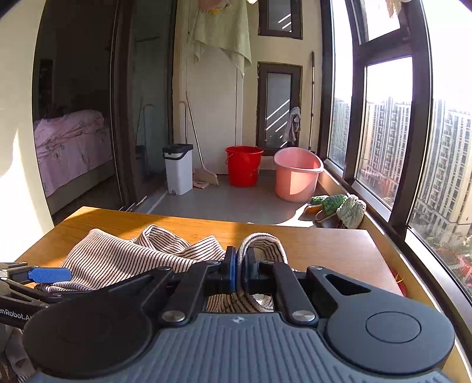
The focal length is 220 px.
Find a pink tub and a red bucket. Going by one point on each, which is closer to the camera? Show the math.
Pink tub: pixel (294, 173), depth ≈ 159.3 cm
Red bucket: pixel (243, 160), depth ≈ 185.2 cm
Compare the depths: 159.3 < 185.2
Closer to the camera: pink tub
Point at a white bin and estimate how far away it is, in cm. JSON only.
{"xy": [177, 154], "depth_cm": 163.1}
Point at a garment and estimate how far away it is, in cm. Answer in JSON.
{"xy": [292, 127], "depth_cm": 200.1}
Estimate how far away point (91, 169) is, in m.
1.62
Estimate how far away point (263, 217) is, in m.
1.48
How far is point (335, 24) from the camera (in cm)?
142.4
